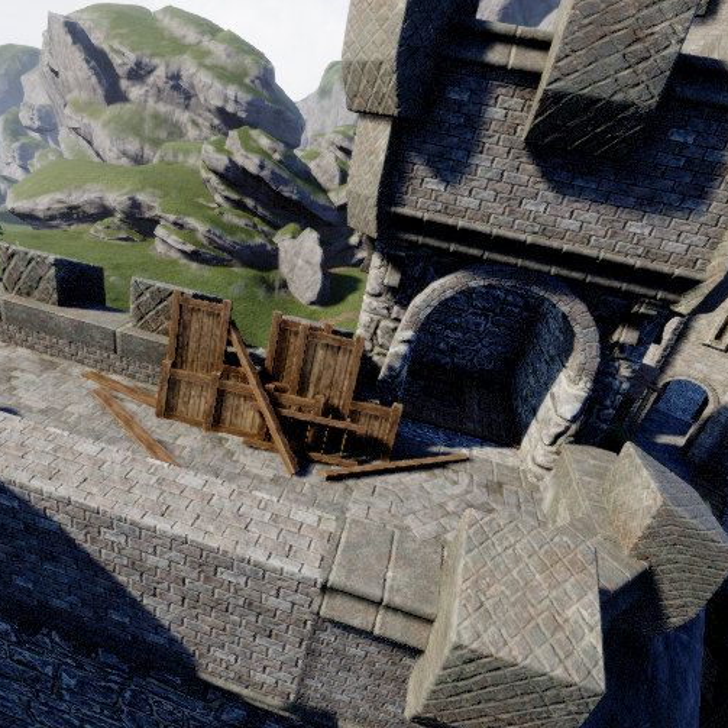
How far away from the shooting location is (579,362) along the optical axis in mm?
8064

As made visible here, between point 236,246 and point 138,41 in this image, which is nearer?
point 236,246

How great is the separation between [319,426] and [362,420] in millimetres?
833

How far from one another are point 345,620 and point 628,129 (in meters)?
6.88

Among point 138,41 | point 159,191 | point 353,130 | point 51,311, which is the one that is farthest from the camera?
point 138,41

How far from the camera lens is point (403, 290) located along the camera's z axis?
837 cm

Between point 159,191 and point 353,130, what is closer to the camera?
point 159,191

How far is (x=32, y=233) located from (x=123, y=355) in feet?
195

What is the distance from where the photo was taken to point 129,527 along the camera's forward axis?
207 inches

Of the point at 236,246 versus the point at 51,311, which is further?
the point at 236,246

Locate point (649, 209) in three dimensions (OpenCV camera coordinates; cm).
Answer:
(400, -218, 678)

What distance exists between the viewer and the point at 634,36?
18.5 ft

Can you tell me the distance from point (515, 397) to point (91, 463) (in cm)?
954

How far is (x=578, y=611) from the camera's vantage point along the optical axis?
14.5 ft

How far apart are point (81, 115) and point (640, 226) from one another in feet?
305

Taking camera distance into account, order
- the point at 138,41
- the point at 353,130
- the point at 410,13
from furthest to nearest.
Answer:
the point at 138,41 → the point at 353,130 → the point at 410,13

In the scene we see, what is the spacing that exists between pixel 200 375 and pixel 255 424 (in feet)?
4.42

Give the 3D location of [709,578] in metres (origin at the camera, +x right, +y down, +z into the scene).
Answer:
(4.48, 2.79, 6.24)

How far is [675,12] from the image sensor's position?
5.50 meters

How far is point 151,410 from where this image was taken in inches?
340

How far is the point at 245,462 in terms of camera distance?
7917 mm

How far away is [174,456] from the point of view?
7.65 metres

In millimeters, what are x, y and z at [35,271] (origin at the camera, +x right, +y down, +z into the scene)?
(-6716, -1889, 9137)
